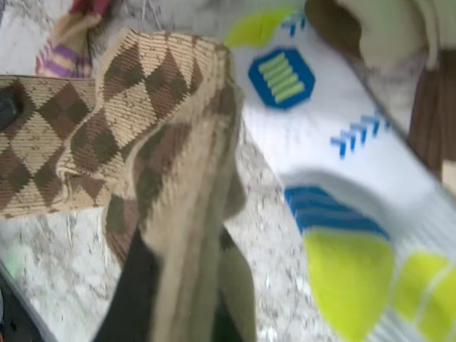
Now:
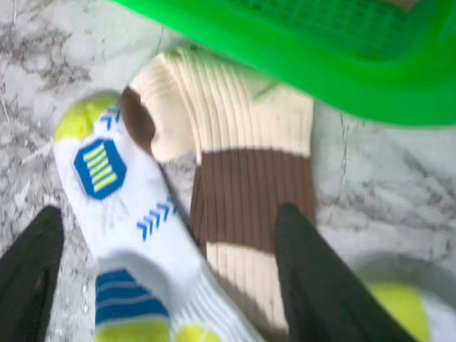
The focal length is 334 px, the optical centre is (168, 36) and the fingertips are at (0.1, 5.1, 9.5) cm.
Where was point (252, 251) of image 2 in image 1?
out of view
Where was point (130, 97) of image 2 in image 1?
out of view
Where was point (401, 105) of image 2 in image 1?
out of view
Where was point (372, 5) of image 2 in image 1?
out of view
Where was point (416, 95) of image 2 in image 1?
out of view
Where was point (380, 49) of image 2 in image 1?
out of view
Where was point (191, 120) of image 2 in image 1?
[424, 12]
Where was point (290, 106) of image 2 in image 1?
out of view
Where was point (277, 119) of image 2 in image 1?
out of view
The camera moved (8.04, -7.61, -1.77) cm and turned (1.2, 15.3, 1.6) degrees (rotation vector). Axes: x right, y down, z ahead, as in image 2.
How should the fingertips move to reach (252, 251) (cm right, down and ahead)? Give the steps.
In image 1: out of view, so can't triangulate
Depth ≈ 24.2 cm
Right of the camera ≈ 6.1 cm
Down from the camera ≈ 14.6 cm
From the fingertips = (right, down, depth) − fingertips = (6.1, 14.6, 24.2) − (0.1, 5.1, 9.5) = (6.0, 9.5, 14.7) cm
Between the fingers? no
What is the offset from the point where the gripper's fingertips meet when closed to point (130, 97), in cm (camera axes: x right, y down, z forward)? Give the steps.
In image 1: out of view, so can't triangulate
Depth ≈ 29.9 cm
Right of the camera ≈ -3.4 cm
Down from the camera ≈ 5.1 cm
From the fingertips = (right, down, depth) − fingertips = (-3.4, 5.1, 29.9) − (0.1, 5.1, 9.5) = (-3.5, 0.0, 20.4) cm
Between the fingers? no
